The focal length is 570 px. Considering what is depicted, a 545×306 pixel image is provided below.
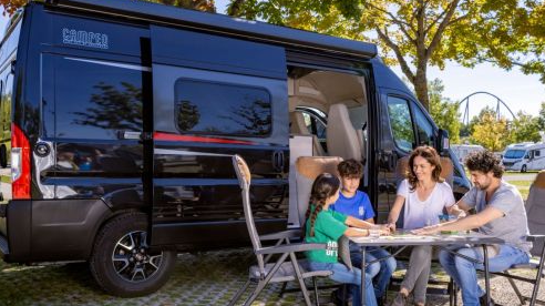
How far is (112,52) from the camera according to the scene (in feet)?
16.5

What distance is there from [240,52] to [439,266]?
3747 mm

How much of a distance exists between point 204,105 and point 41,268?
9.78 feet

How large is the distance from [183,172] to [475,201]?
2.61 m

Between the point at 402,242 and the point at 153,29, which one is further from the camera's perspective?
the point at 153,29

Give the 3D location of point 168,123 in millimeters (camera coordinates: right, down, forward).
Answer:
(-926, -260, 5185)

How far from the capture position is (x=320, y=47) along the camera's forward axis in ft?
20.6

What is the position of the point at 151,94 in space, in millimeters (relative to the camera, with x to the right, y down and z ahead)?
(-1079, -515, 5176)

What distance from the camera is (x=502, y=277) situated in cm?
621

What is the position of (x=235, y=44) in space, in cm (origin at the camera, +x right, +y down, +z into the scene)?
(-36, -105, 566)

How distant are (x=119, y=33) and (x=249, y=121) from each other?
1.45m

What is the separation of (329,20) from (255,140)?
28.6 feet

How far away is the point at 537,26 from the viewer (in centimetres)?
1298

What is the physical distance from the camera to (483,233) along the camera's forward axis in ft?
15.2

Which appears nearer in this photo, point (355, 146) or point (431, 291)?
point (431, 291)

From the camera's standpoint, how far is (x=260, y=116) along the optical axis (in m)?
5.76

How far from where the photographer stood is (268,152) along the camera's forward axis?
5751mm

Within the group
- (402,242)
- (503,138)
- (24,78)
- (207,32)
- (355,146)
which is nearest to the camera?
(402,242)

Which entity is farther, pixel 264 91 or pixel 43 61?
pixel 264 91

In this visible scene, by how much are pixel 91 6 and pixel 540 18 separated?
1121cm

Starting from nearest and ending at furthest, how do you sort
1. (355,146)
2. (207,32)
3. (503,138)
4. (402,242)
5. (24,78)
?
(402,242) < (24,78) < (207,32) < (355,146) < (503,138)

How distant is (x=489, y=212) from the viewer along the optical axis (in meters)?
4.37

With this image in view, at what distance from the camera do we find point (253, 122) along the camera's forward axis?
5.70m
